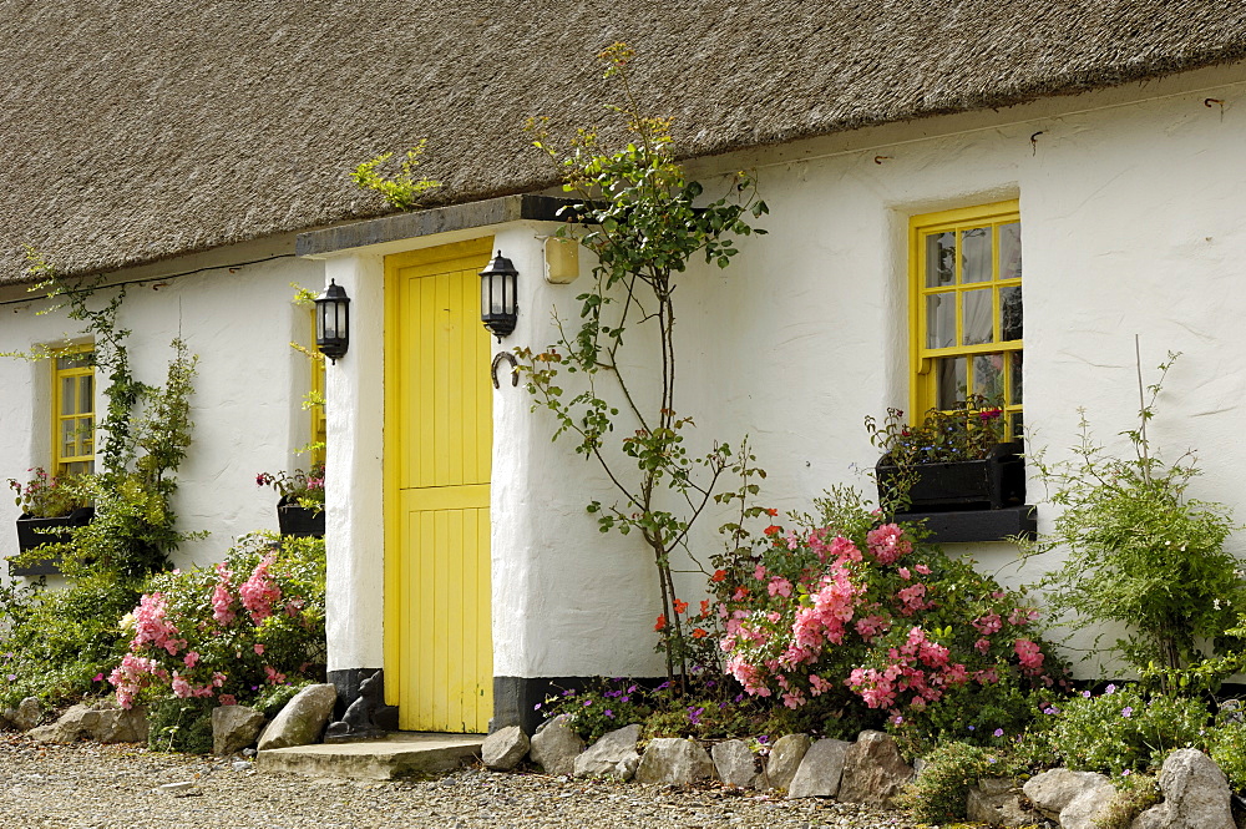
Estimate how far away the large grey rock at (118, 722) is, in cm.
859.4
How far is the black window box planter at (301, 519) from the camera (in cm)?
910.9
